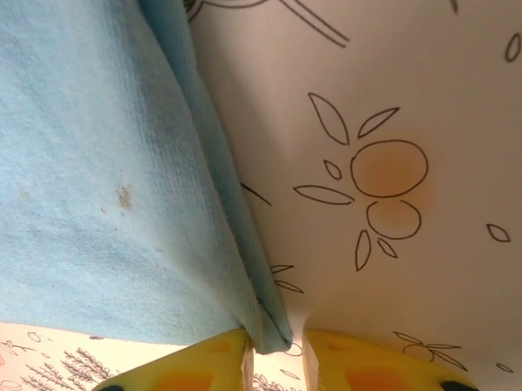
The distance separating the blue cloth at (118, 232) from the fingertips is 5 cm.
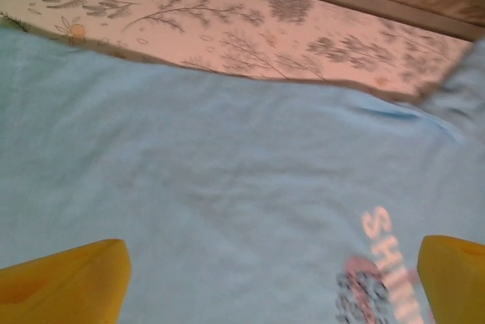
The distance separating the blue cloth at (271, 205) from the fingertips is 21 cm.
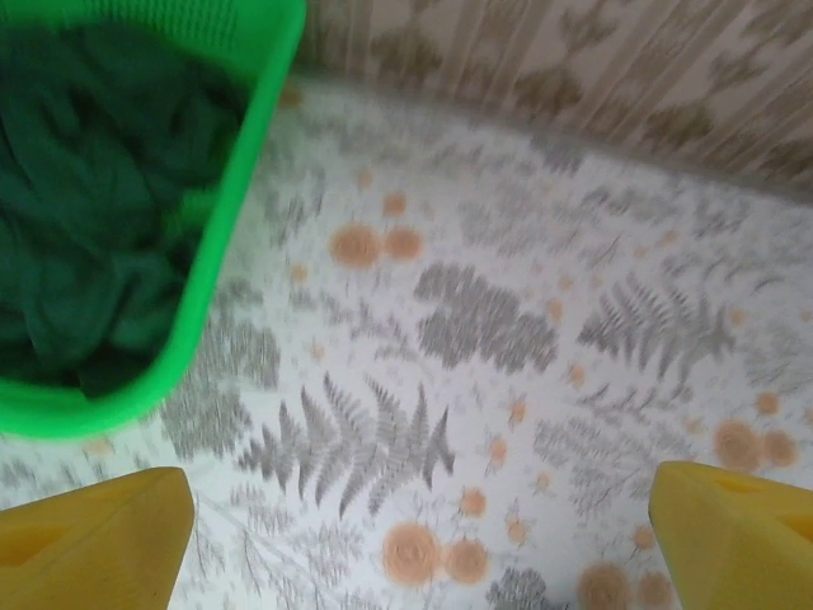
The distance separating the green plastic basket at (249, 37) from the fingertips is 41 cm.
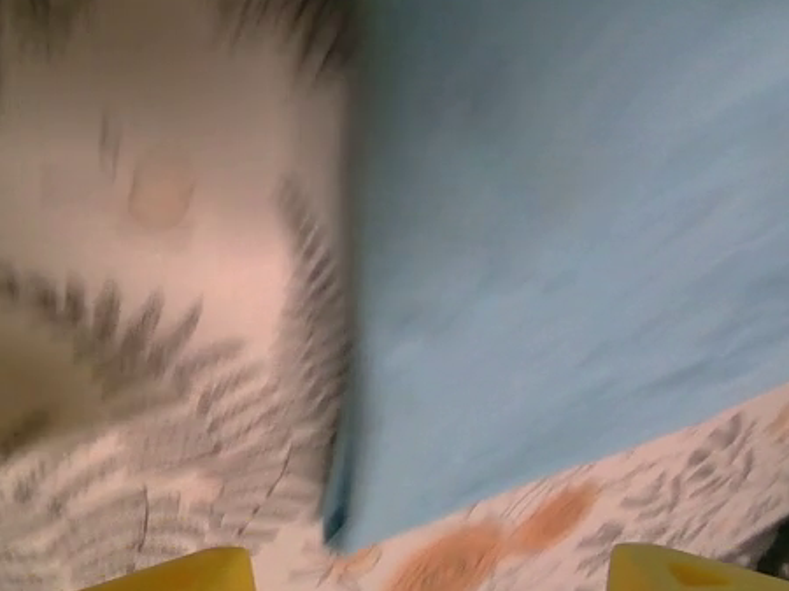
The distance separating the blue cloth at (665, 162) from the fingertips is 8 cm.
